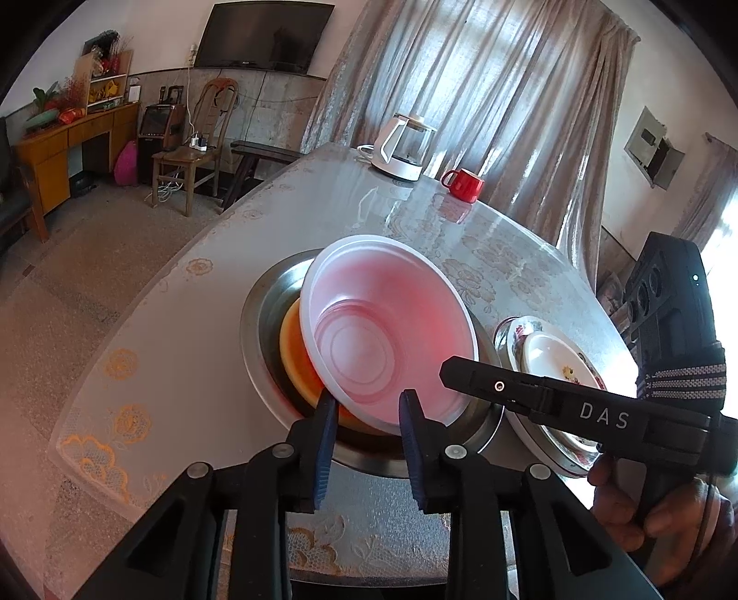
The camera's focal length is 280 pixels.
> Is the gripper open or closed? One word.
Open
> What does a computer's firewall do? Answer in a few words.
Filters network traffic
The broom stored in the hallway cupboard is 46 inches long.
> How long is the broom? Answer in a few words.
46 inches
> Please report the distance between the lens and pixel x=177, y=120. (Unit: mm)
1385
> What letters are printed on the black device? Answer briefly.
DAS
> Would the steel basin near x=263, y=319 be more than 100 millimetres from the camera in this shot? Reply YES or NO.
YES.
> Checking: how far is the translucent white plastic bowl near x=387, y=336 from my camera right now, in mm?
188
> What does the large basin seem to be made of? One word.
Metal
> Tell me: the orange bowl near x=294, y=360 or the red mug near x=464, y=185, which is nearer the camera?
orange bowl
